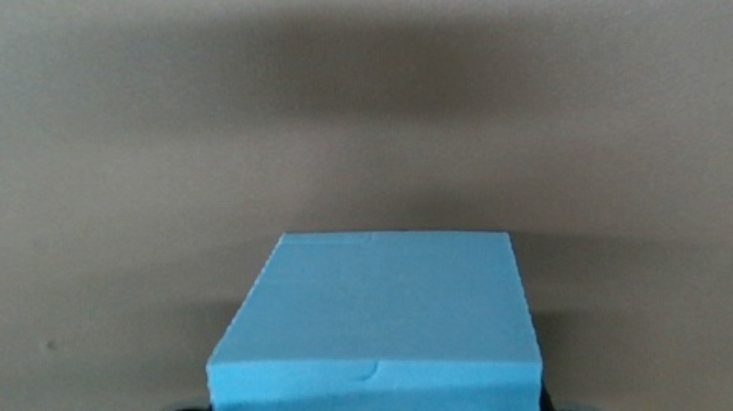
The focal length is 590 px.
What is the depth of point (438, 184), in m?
0.16
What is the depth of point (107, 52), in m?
0.15
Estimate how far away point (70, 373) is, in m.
0.18
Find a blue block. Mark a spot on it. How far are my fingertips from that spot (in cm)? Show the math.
Where the fingertips would meet: at (392, 366), depth ≈ 16.4 cm
Blue block: at (375, 366), depth ≈ 11.5 cm
Ahead = object depth − fingertip depth = 11.5 − 16.4 = -4.9 cm
Right of the fingertips ≈ 0.0 cm
Down from the fingertips ≈ -1.9 cm
Straight-line distance = √(ahead² + right² + down²) = √((-4.9)² + 0.0² + (-1.9)²) = 5.3 cm
